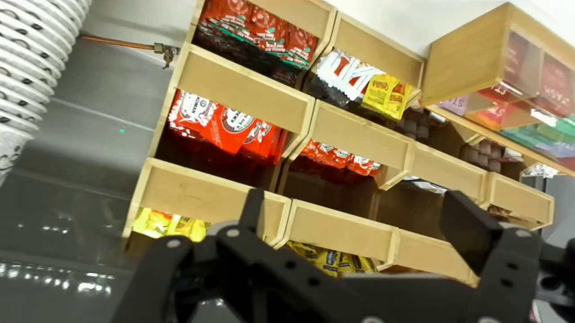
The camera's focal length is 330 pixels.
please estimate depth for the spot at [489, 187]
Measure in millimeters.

537

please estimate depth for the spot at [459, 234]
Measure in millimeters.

142

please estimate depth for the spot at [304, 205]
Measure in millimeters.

411

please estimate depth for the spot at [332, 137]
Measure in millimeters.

446

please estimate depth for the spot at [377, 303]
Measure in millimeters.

83

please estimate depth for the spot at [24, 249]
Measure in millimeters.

439

